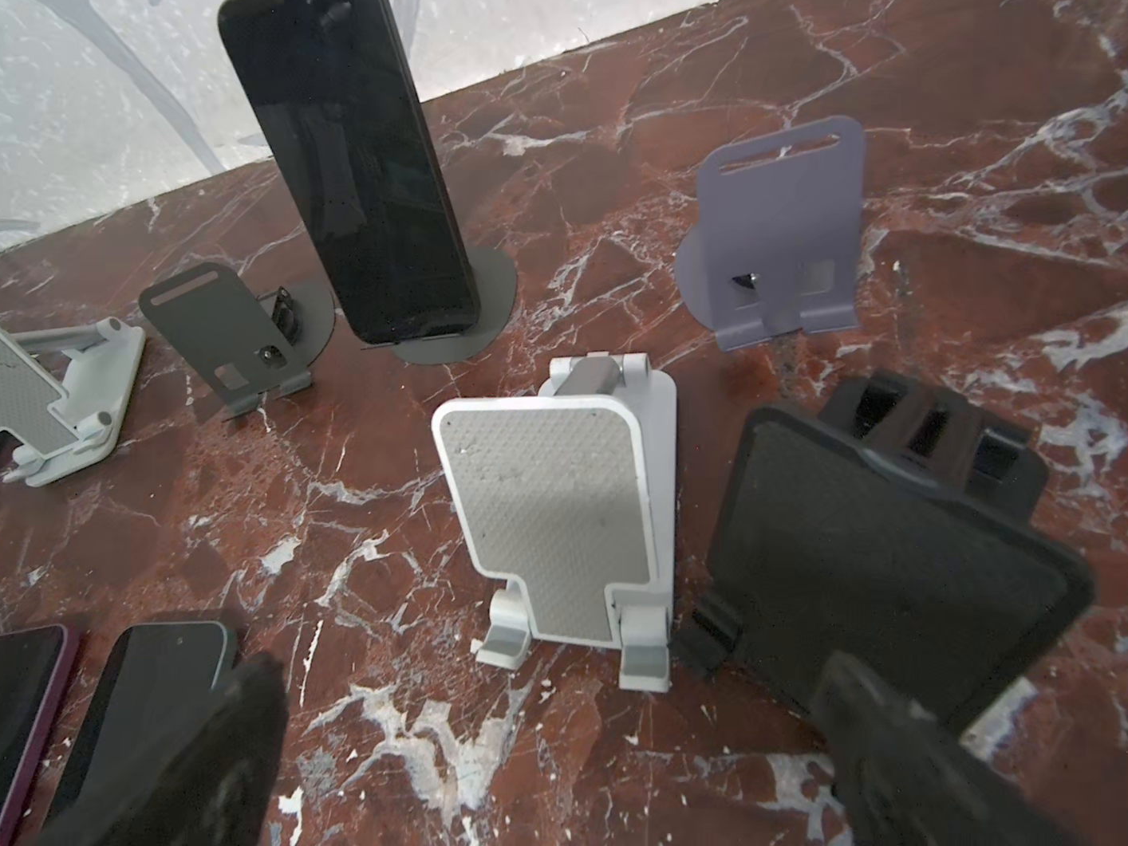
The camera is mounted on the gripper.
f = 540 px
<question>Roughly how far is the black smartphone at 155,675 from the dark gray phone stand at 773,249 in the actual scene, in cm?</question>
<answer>around 32.4 centimetres</answer>
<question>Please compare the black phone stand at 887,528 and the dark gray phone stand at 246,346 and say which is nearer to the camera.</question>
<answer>the black phone stand</answer>
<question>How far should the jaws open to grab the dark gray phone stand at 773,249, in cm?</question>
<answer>around 6.6 centimetres</answer>
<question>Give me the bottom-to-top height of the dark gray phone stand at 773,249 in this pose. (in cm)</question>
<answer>around 8.5 centimetres</answer>
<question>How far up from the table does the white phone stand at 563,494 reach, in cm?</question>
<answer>around 9.4 centimetres</answer>
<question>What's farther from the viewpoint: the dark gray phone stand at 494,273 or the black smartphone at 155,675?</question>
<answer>the dark gray phone stand</answer>
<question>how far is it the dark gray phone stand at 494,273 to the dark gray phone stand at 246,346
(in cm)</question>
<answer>around 15.0 centimetres</answer>
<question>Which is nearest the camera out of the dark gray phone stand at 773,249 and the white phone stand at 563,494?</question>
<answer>the white phone stand</answer>
